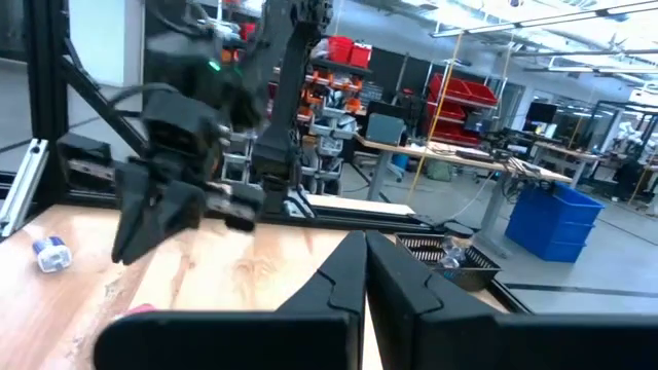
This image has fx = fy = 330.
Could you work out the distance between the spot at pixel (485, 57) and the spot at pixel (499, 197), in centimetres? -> 302.8 cm
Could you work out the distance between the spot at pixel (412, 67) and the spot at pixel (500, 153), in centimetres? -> 267.7 cm
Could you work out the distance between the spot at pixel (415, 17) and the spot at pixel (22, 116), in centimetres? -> 494.1 cm
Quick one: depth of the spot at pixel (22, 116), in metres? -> 3.350 m
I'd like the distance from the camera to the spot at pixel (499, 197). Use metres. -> 2.948 m
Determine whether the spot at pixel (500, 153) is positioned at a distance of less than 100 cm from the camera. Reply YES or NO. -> NO
